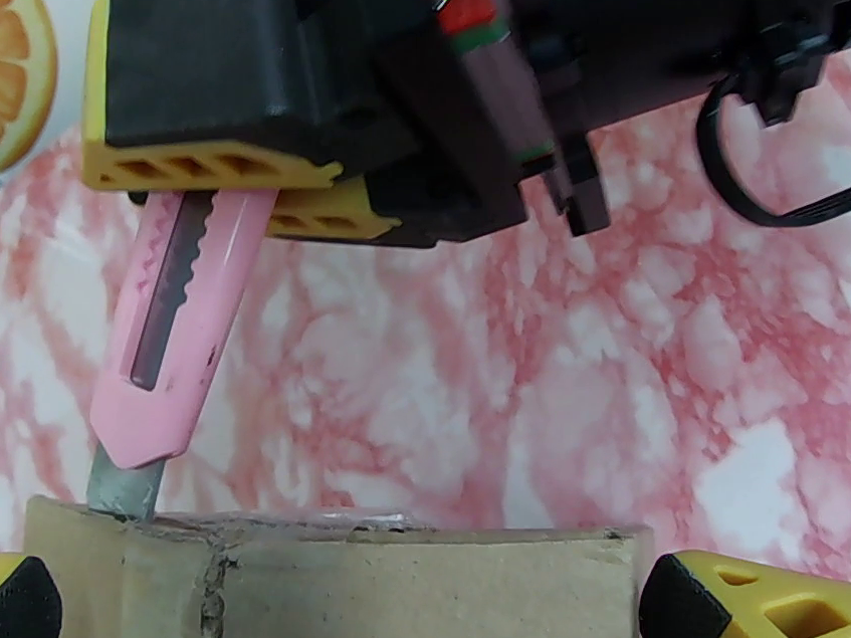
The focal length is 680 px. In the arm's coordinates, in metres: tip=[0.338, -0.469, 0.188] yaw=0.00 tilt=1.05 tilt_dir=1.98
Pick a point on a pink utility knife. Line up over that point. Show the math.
Pink utility knife: pixel (174, 314)
Going straight down, the gripper lands at: (576, 559)
Gap right in the image: about -0.031 m
Gap up in the image: about 0.050 m
Image right, in the arm's axes = (cos(yaw), sin(yaw)) = (cos(0.00), sin(0.00)) = (1.000, 0.000)
Image up, in the arm's axes = (-sin(yaw), cos(yaw)) = (0.000, 1.000)
Move = gap right * image right + gap up * image up = -0.031 * (1.000, 0.000) + 0.050 * (0.000, 1.000) = (-0.031, 0.050) m
Target = tip + move = (0.338, -0.469) + (-0.031, 0.050) = (0.307, -0.419) m
Distance to move = sqrt((-0.031)^2 + 0.050^2) = 0.059 m
Already lined up (within 0.02 m)? 0.059 >= 0.02, so no
